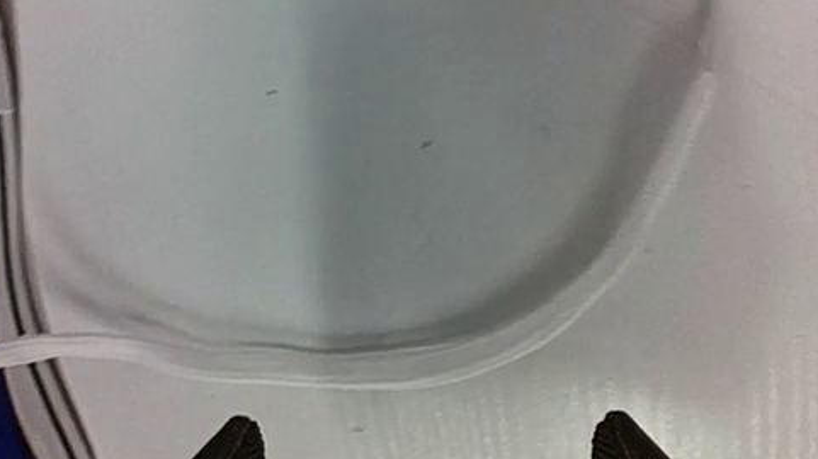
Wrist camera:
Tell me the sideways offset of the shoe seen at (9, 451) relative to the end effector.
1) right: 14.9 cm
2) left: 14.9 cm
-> 2
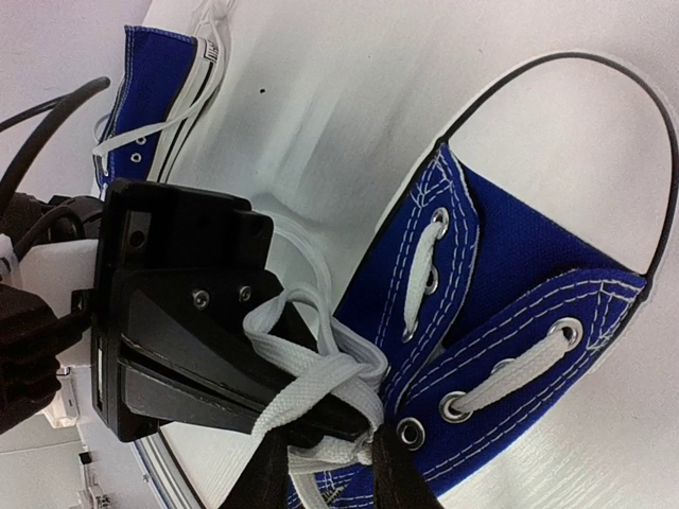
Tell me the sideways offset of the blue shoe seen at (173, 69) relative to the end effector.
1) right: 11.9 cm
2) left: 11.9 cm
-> 2
